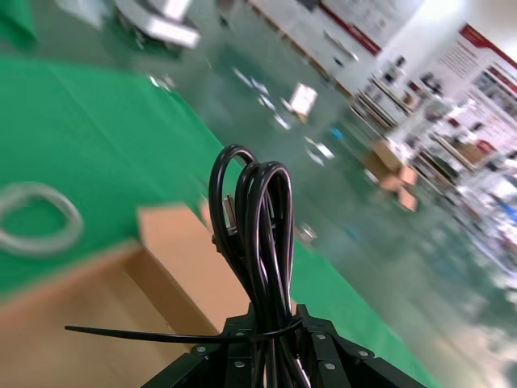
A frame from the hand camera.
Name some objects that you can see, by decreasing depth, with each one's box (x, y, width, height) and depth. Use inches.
wall poster: [321, 0, 104, 55]; 239.1 in
brown cardboard box: [457, 144, 29, 21]; 225.2 in
wall poster: [419, 25, 98, 128]; 223.6 in
brown cardboard box: [364, 141, 38, 40]; 156.2 in
open cardboard box: [364, 141, 53, 70]; 154.3 in
open cardboard box: [0, 206, 249, 182]; 15.1 in
white cable coil: [0, 182, 83, 74]; 14.7 in
brown cardboard box: [0, 241, 188, 147]; 11.6 in

